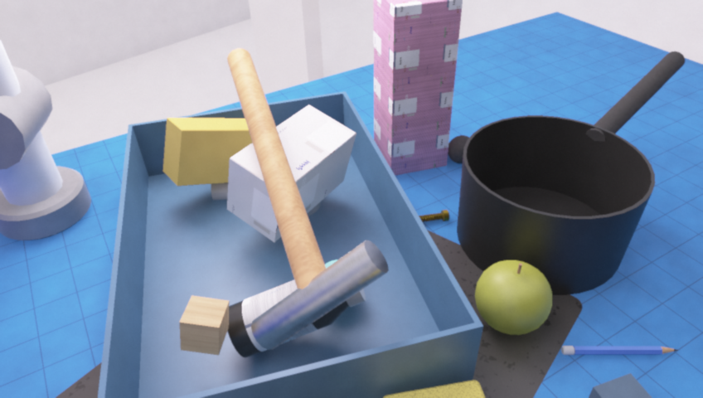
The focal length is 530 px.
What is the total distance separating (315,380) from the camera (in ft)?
1.184

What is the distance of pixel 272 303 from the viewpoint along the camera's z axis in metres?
0.421

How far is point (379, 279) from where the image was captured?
511 mm

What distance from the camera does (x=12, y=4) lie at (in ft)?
7.293

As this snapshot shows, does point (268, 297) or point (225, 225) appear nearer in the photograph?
point (268, 297)

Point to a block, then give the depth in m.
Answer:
(202, 148), 0.562 m

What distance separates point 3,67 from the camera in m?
0.499

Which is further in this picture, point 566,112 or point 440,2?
point 566,112

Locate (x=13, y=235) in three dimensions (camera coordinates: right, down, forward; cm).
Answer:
(-36.0, 3.8, 56.7)

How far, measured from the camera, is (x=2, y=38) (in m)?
2.252

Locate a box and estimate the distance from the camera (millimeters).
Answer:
(309,162), 502 millimeters

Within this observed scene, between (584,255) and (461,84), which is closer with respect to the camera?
(584,255)

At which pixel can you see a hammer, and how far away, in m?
(295,226), 0.410 m

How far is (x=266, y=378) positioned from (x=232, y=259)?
0.685ft

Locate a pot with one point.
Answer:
[559,184]

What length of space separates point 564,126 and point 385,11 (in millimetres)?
223

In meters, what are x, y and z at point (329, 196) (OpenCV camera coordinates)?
(-0.025, -0.003, 0.617)

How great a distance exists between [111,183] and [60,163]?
9.6cm

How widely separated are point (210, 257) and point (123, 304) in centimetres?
12.5

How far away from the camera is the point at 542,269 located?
47.6 cm

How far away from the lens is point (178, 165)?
55.4cm
